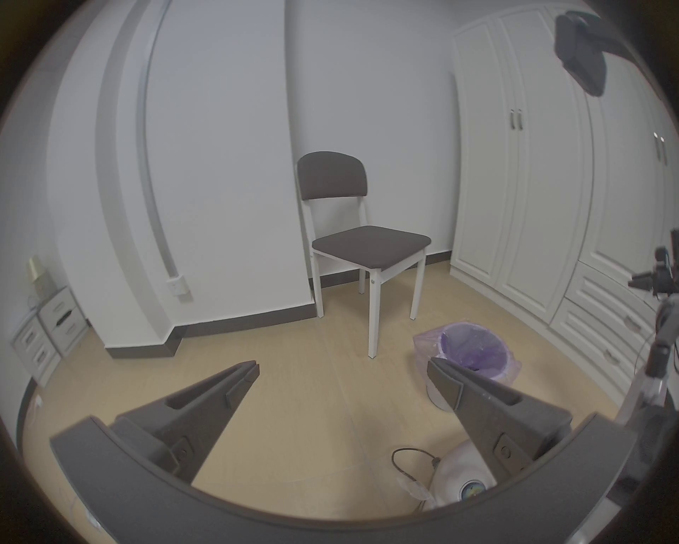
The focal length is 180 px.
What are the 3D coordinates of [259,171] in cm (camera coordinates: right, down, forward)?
(-31.4, -40.2, 63.5)

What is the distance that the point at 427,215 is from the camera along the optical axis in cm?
126.6

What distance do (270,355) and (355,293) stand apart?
2.109ft

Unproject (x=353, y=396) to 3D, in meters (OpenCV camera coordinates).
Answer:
(0.054, 0.433, 0.575)

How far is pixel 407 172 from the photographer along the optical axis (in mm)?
1086

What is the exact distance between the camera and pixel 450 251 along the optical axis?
149.2 centimetres

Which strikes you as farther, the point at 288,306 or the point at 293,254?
the point at 288,306

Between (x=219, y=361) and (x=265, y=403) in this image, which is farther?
(x=219, y=361)

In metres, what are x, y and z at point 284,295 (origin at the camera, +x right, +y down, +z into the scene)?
(-0.268, 0.108, 0.880)

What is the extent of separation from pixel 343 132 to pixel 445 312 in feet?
3.815

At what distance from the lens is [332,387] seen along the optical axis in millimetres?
608

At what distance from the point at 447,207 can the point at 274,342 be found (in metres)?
1.539

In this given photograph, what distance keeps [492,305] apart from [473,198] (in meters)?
0.678

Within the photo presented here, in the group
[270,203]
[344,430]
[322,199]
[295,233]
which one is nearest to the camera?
[344,430]

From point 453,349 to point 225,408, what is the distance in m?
0.647

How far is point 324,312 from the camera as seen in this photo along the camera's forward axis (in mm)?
1015

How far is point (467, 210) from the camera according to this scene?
3.318ft

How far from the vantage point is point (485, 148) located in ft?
2.428

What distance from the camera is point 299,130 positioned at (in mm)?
820

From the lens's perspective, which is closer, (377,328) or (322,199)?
(377,328)

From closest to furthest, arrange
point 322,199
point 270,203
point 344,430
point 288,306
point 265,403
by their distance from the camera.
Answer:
point 344,430, point 265,403, point 270,203, point 288,306, point 322,199

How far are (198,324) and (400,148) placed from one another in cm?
157.0

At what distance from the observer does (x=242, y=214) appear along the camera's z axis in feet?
2.241
